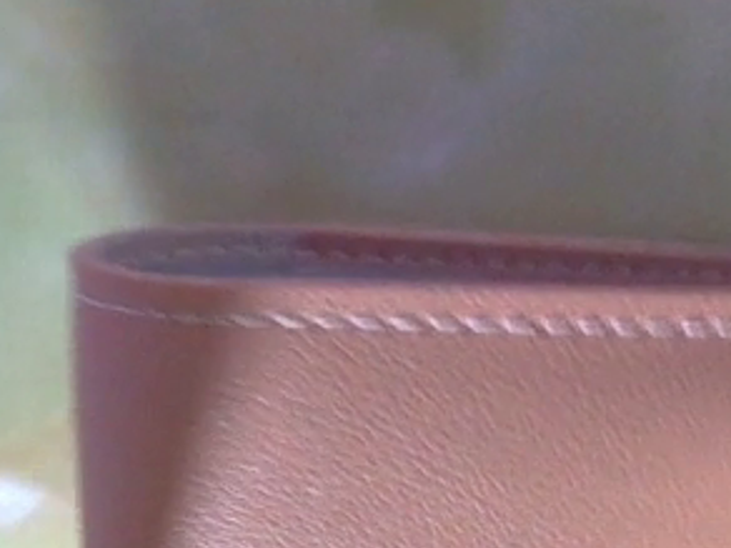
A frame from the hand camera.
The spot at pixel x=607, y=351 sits 7.4 centimetres from the camera.
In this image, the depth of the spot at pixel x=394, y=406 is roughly 7.4 centimetres.
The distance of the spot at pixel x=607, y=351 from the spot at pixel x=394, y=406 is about 1.7 centimetres.
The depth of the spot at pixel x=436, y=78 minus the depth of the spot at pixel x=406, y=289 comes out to 2.1 centimetres.
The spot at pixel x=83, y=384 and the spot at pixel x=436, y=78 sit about 4.3 centimetres from each other.
